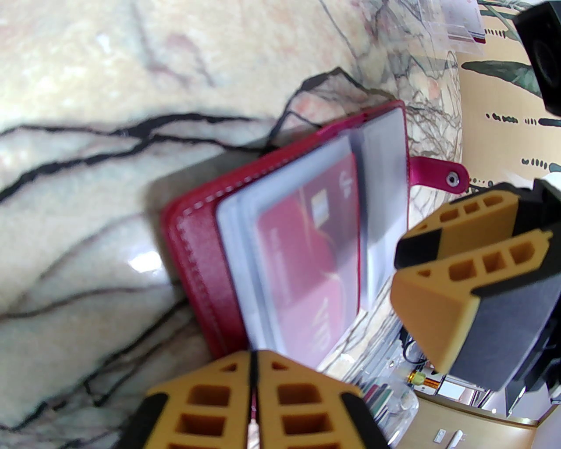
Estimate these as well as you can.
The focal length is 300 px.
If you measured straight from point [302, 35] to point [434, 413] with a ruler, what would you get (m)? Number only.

3.468

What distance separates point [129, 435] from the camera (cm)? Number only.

4.2

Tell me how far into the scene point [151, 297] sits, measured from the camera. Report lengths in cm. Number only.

6.7

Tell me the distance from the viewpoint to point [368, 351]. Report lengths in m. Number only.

0.206

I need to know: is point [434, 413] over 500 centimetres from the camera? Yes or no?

no

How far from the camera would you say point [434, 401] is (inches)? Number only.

84.8

